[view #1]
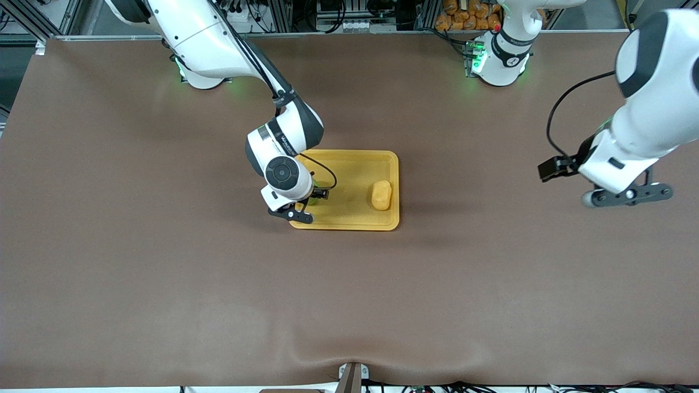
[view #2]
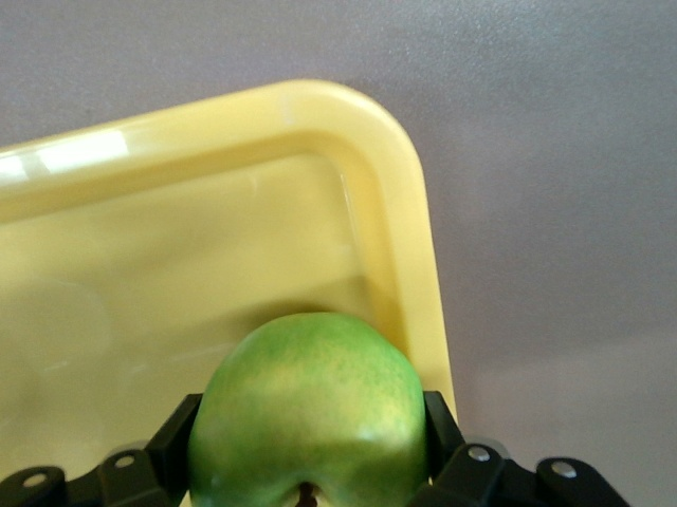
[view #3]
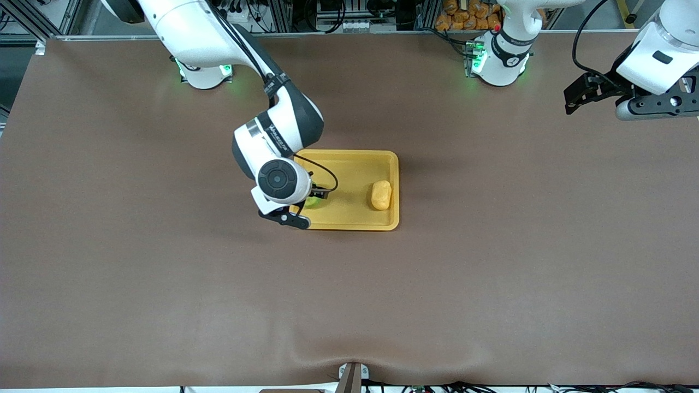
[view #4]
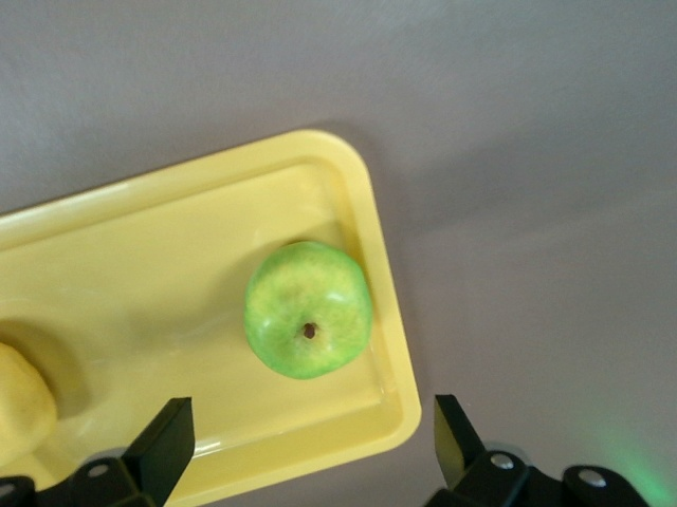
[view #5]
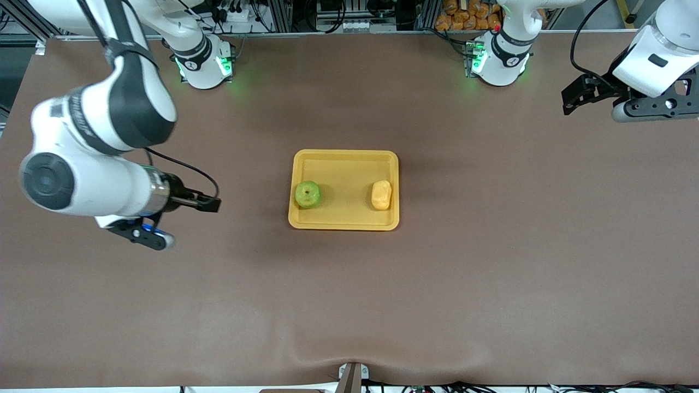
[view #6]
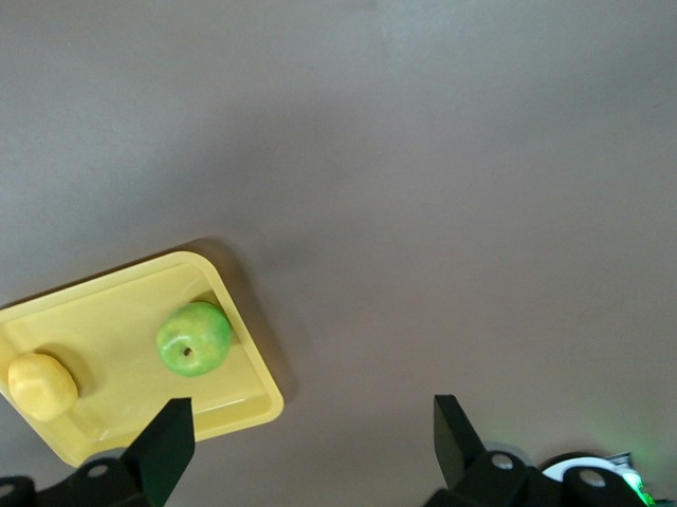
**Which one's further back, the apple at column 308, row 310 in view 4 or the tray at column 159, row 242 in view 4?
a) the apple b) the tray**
b)

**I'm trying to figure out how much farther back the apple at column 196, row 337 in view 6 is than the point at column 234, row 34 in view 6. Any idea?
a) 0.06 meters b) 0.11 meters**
a)

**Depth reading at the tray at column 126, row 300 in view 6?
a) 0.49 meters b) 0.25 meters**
a)

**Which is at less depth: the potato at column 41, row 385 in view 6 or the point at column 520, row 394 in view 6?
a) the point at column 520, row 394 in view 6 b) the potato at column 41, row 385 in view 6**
b)

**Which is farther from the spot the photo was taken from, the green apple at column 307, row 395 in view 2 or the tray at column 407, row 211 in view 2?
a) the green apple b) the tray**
b)

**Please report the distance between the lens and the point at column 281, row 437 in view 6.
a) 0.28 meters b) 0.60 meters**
b)

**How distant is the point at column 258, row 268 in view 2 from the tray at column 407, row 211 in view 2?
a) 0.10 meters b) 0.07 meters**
b)

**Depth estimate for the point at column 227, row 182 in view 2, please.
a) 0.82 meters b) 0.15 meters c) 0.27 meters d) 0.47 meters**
b)

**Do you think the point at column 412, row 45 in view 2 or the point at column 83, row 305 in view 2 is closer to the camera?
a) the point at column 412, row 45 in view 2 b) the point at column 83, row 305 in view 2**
a)

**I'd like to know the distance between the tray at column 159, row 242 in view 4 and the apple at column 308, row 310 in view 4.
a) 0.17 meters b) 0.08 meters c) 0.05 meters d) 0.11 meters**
d)

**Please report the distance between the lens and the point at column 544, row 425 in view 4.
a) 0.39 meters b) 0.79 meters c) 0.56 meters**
a)

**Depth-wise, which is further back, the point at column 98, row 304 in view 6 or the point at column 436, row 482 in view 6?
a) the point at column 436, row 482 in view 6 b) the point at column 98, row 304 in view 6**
a)

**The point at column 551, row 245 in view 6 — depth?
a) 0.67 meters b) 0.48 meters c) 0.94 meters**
b)

